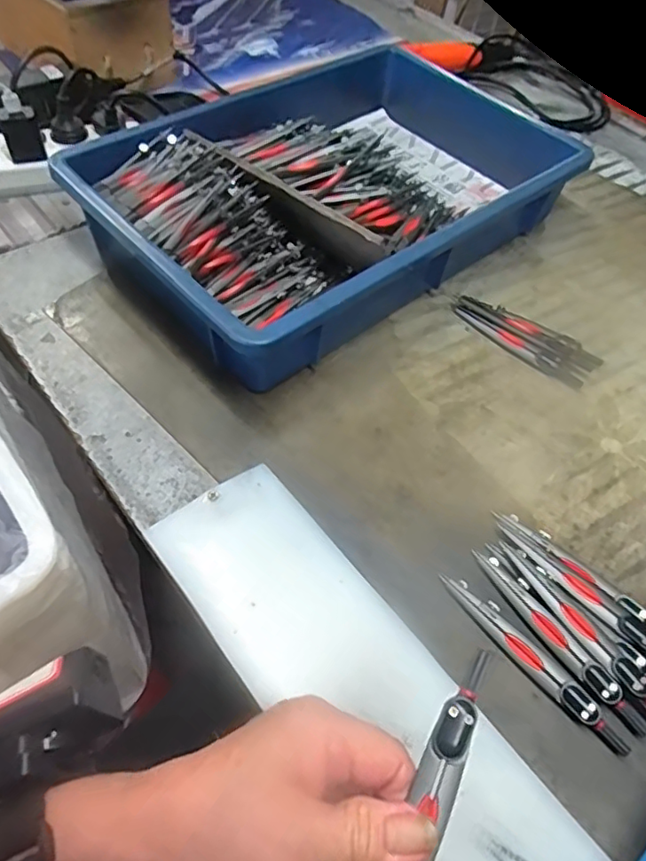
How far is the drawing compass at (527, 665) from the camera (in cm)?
33.9
